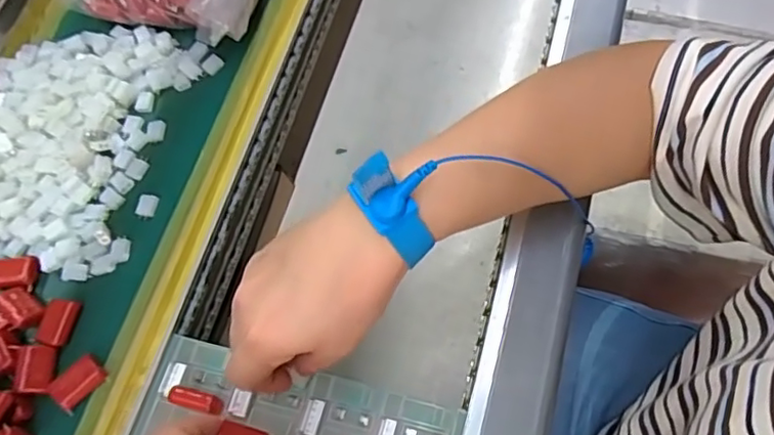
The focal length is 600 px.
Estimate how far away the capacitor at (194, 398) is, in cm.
35.1
